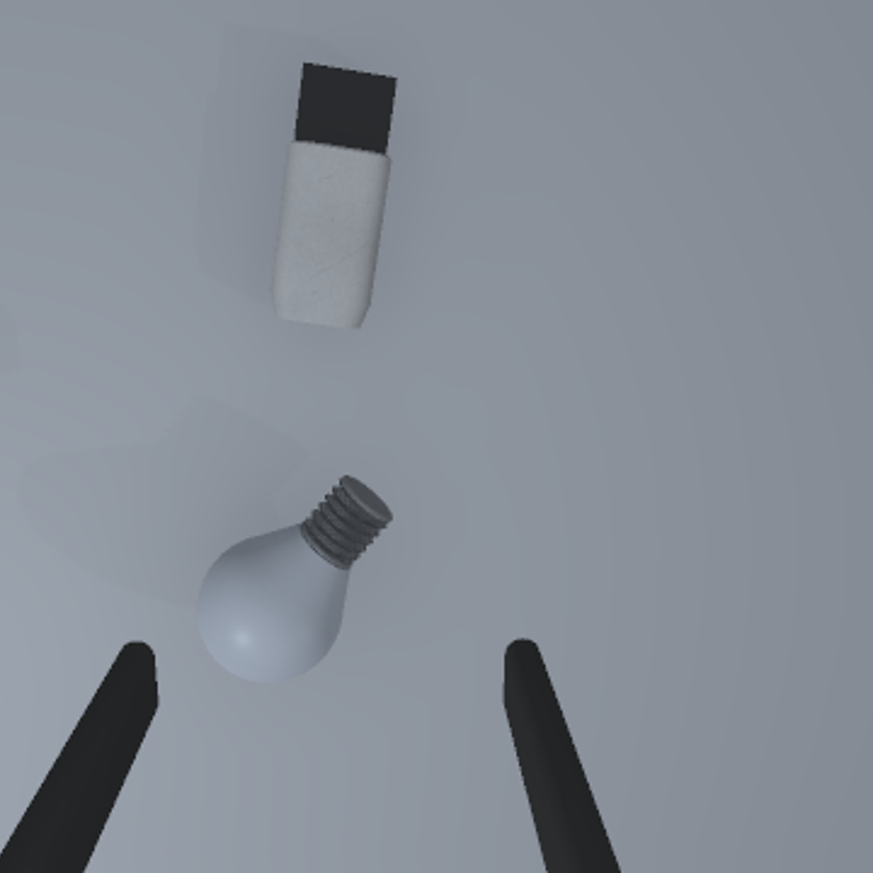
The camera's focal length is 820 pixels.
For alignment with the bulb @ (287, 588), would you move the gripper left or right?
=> From what I can see, left.
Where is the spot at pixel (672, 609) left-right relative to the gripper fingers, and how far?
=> Best guess: 9 cm right.
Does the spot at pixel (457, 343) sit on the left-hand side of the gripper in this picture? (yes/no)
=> no
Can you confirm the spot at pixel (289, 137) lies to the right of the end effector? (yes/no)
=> no
